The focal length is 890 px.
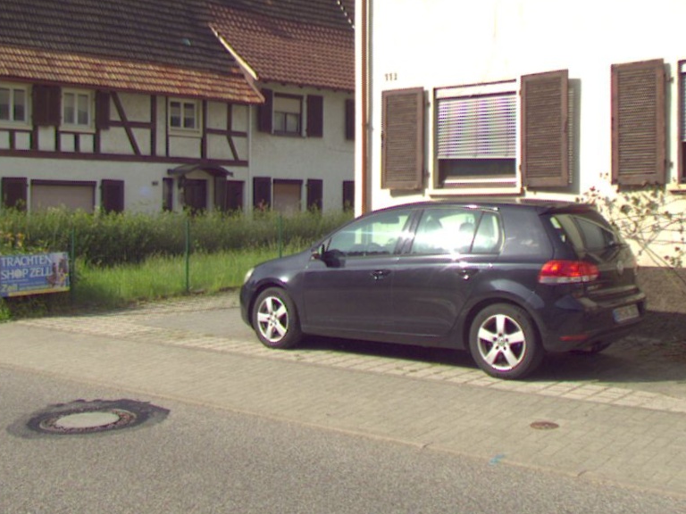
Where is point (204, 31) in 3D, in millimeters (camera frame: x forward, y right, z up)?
(27158, -4321, 6798)

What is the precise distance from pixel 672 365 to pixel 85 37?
19.7 metres

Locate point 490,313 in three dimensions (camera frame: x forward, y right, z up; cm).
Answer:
(742, 120, -44)

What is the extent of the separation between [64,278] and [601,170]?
23.7 feet

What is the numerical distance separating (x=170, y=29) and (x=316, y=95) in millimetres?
4927

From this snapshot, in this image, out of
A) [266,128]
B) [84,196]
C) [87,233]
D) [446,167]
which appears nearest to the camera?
[446,167]

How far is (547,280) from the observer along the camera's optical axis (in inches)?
281

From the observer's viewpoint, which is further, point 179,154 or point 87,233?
point 179,154

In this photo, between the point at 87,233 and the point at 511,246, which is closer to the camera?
the point at 511,246

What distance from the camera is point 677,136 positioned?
9.18m

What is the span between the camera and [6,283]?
1160 cm

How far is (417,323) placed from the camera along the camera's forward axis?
7896 millimetres

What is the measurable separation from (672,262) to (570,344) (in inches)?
108

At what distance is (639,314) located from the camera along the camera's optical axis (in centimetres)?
772

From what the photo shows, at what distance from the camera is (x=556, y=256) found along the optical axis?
7239mm

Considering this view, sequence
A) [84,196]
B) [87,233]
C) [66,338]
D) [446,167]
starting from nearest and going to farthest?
1. [66,338]
2. [446,167]
3. [87,233]
4. [84,196]

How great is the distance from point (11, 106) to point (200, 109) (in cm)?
558

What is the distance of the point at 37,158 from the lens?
858 inches

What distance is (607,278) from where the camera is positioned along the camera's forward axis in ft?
24.3

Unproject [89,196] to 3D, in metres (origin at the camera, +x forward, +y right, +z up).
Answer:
(22.92, -6.61, 1.53)

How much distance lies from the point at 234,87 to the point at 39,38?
5.80 meters

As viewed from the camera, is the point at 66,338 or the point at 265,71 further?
the point at 265,71

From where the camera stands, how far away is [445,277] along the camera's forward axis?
7633mm
